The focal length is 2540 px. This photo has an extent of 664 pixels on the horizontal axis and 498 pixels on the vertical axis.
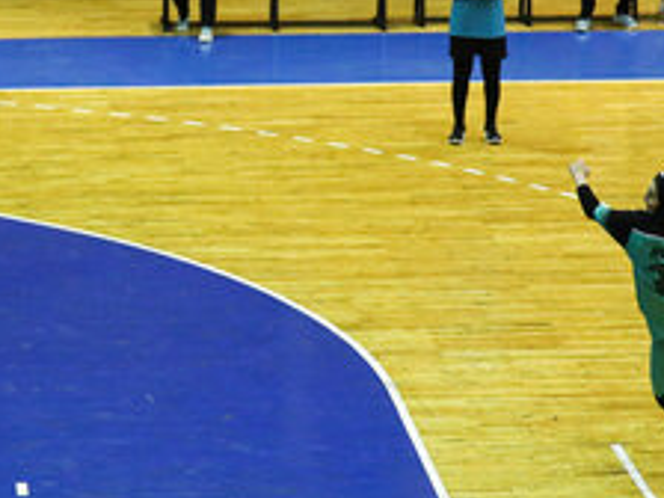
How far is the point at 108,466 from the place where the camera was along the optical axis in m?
13.0

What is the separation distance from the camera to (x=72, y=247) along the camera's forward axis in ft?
56.6

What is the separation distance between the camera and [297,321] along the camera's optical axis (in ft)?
51.1

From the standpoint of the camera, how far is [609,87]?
2294 cm

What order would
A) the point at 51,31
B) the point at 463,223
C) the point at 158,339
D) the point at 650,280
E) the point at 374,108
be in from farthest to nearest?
the point at 51,31 → the point at 374,108 → the point at 463,223 → the point at 158,339 → the point at 650,280

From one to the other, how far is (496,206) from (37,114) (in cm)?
492

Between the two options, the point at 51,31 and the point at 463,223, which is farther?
the point at 51,31

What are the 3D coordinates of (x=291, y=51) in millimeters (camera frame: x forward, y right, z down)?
(24817, -391, -1922)

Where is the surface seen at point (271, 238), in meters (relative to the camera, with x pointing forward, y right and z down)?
(17.52, -0.42, -0.07)

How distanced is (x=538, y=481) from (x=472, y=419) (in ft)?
3.36

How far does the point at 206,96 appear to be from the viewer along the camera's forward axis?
882 inches

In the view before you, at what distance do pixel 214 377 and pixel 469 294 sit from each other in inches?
91.9

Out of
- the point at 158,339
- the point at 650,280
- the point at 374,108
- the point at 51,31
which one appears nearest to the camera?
the point at 650,280

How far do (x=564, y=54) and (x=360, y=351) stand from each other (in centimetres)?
1021

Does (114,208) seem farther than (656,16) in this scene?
No

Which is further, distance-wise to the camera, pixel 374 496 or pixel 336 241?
pixel 336 241

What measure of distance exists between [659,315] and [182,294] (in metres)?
4.34

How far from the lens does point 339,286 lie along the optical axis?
53.7 ft

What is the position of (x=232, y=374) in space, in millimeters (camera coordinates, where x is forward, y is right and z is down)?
(14562, -569, 723)

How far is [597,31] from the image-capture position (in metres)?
26.3

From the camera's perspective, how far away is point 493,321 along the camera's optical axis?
15.6m

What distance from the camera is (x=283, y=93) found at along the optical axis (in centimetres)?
2260

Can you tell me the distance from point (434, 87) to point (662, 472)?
10.2 m
